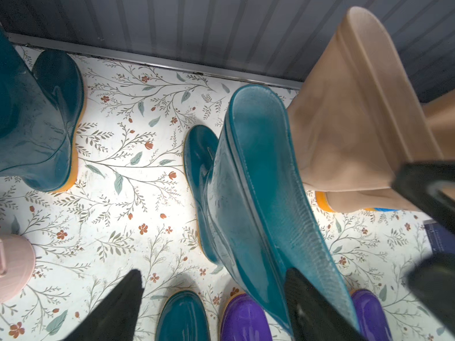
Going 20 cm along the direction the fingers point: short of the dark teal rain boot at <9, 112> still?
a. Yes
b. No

b

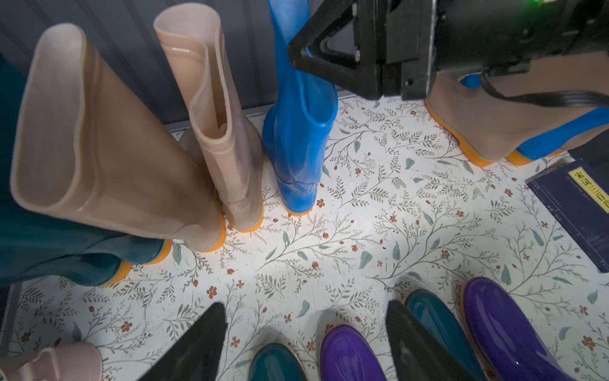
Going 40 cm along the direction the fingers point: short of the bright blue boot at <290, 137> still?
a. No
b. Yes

a

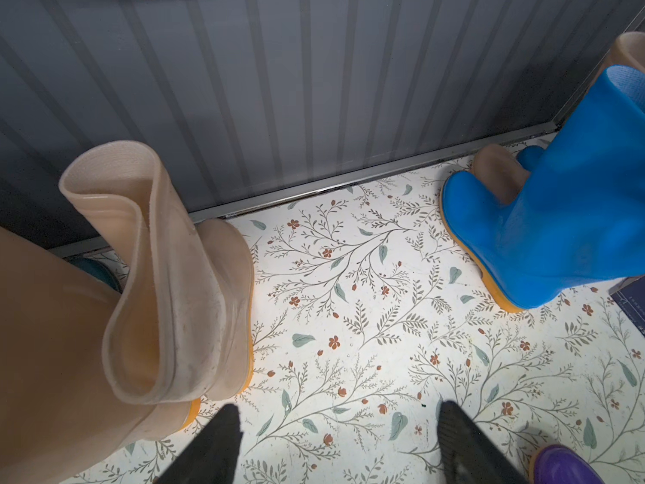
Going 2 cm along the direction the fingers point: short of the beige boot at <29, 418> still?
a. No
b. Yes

b

